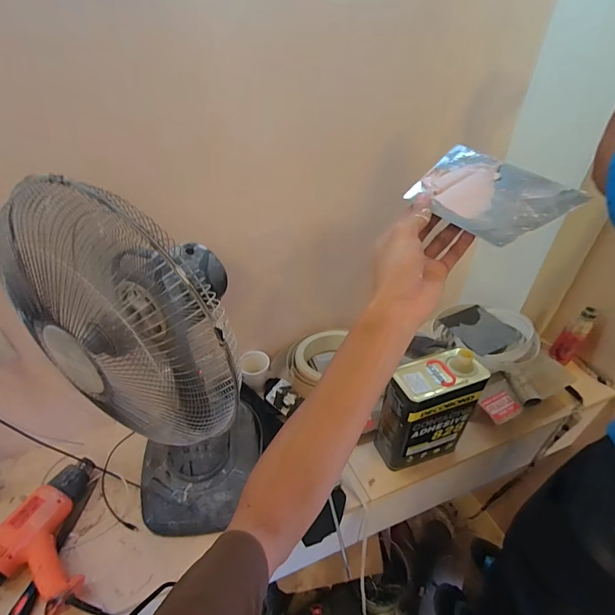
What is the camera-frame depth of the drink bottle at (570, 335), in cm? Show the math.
Edge pixels: (594, 308), (556, 360)
Actual size across the line of sight ≈ 16.3 cm
Apparent size = √((594 - 556)² + (360 - 308)²) = 64 px
Focal length ≈ 380 px
Distance from the camera = focal length × actual size / apparent size = 380 × 16.3 / 64 = 96.8 cm
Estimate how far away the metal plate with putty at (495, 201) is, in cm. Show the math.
Edge pixels: (404, 194), (588, 199)
Actual size across the line of sight ≈ 17.7 cm
Apparent size = √((588 - 404)² + (199 - 194)²) = 184 px
Distance from the camera = focal length × actual size / apparent size = 380 × 17.7 / 184 = 36.6 cm
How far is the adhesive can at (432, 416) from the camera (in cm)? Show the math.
Edge pixels: (455, 348), (394, 470)
Actual size across the line of sight ≈ 27.6 cm
Apparent size = √((455 - 394)² + (470 - 348)²) = 136 px
Distance from the camera = focal length × actual size / apparent size = 380 × 27.6 / 136 = 77.1 cm
